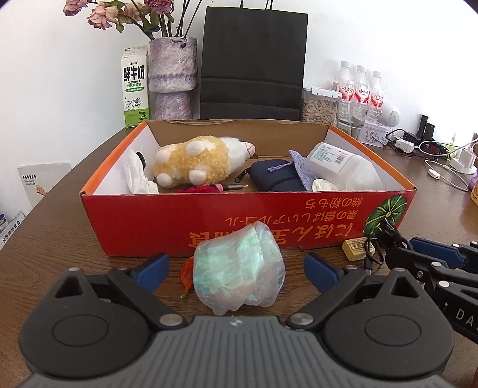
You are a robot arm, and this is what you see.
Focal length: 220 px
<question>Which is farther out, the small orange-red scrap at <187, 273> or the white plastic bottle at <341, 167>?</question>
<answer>The white plastic bottle</answer>
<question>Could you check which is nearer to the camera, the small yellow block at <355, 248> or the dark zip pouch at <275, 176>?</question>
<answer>The small yellow block</answer>
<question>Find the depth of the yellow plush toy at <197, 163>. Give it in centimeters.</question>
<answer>23.7 centimeters</answer>
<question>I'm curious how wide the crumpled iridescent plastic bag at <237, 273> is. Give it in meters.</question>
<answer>0.059 meters</answer>
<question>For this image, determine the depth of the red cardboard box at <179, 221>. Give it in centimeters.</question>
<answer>16.5 centimeters</answer>
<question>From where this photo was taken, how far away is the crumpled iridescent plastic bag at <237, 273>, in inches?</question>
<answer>5.0 inches</answer>
